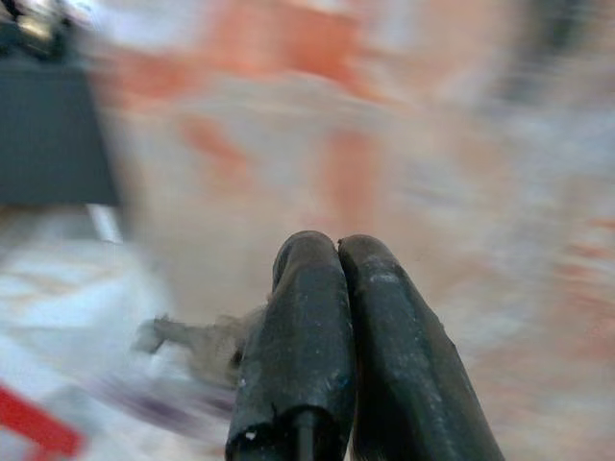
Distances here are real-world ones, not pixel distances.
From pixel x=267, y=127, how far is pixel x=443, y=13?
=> 9.2 cm
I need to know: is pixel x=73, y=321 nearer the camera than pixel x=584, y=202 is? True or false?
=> false
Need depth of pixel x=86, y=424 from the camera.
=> 77.3 cm
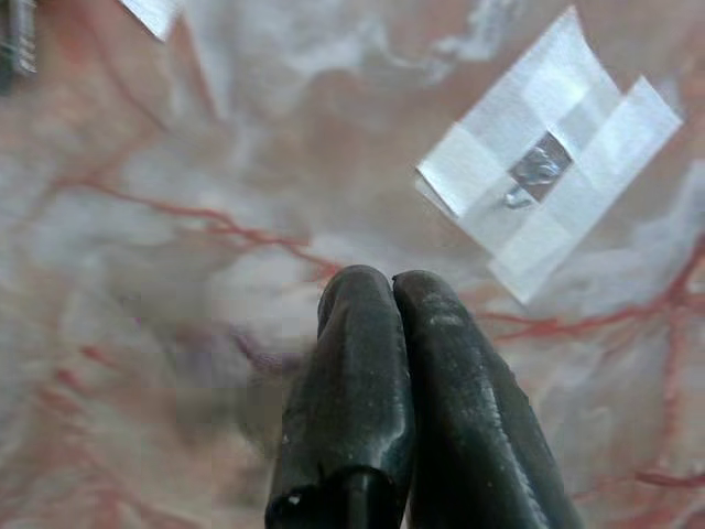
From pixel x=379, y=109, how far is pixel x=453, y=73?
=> 3.6 cm
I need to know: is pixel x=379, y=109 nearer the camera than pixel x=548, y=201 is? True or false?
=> true
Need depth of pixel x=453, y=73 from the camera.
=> 19.3 cm
